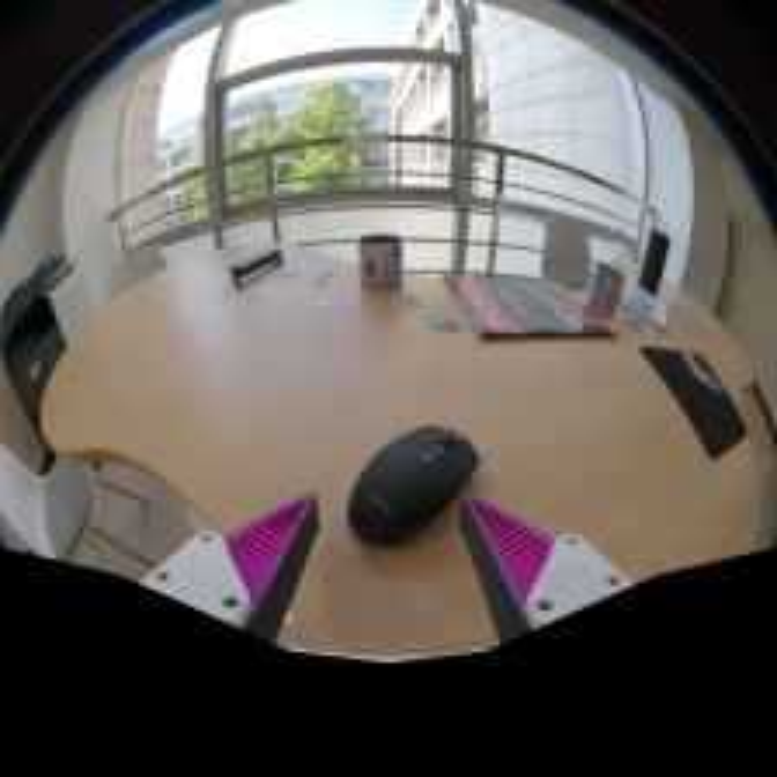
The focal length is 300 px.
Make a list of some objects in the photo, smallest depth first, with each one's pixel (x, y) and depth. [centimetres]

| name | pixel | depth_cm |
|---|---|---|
| black computer mouse | [414, 476] | 19.0 |
| small tin can | [605, 282] | 43.4 |
| red and gray magazine | [497, 306] | 43.5 |
| small tin can | [379, 258] | 43.7 |
| white chair | [563, 258] | 125.9 |

